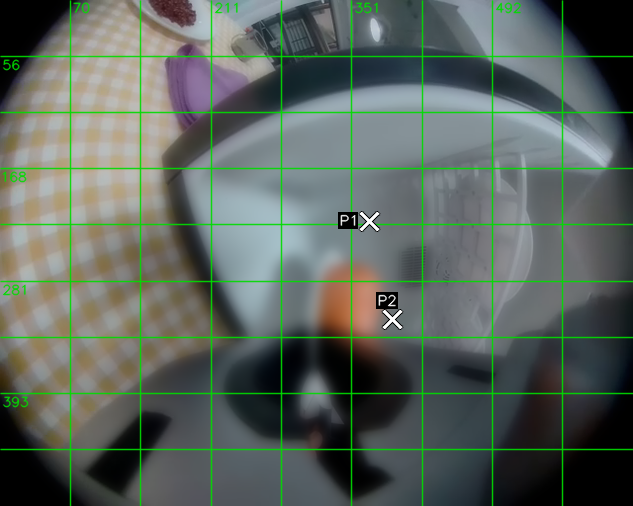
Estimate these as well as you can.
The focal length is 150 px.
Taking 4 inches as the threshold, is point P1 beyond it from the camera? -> Yes
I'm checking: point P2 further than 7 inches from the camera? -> Yes
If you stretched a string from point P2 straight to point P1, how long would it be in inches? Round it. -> 8 inches
